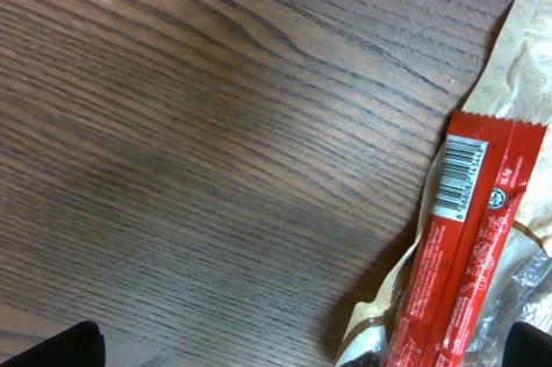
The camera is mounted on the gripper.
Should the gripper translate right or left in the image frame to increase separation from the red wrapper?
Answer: left
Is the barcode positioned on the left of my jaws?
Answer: no
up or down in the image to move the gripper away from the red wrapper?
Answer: down
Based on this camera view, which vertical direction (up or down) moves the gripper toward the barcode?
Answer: up
